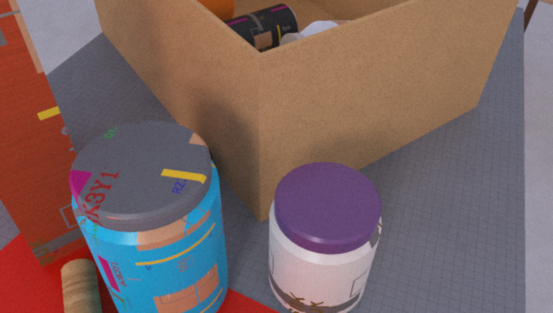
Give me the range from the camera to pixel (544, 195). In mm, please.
The estimated depth of pixel (544, 195) from the camera is 1286 millimetres.

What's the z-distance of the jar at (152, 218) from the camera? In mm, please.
From where the picture was taken, the jar at (152, 218) is about 246 millimetres away.

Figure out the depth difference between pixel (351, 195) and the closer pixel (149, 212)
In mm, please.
The camera's distance to pixel (351, 195) is greater than its distance to pixel (149, 212) by 64 millimetres.

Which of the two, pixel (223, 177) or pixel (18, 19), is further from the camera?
Depth comparison of pixel (223, 177) and pixel (18, 19): the farther is pixel (223, 177).

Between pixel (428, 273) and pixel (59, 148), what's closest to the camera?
In the depth comparison of pixel (428, 273) and pixel (59, 148), the closer one is pixel (59, 148).

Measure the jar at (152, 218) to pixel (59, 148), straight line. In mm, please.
Straight-line distance, the jar at (152, 218) to pixel (59, 148): 120 millimetres.

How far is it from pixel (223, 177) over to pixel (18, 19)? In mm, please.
The actual distance between pixel (223, 177) and pixel (18, 19) is close to 235 millimetres.

